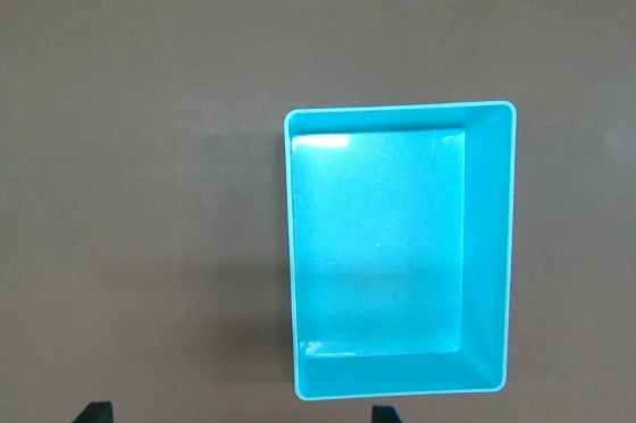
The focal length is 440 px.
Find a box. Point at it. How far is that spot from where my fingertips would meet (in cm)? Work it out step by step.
Where the fingertips would meet: pixel (246, 416), depth ~ 16.4 cm
Box: pixel (399, 246), depth ~ 56.9 cm
Ahead = object depth - fingertip depth = 56.9 - 16.4 = 40.5 cm
Right of the fingertips ~ 17.1 cm
Down from the fingertips ~ -7.3 cm
Total distance = sqrt(ahead**2 + right**2 + down**2) = sqrt(40.5**2 + 17.1**2 + (-7.3)**2) = 44.6 cm
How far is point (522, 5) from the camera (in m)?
0.528
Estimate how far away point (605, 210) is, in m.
0.564
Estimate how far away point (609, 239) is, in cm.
56.9
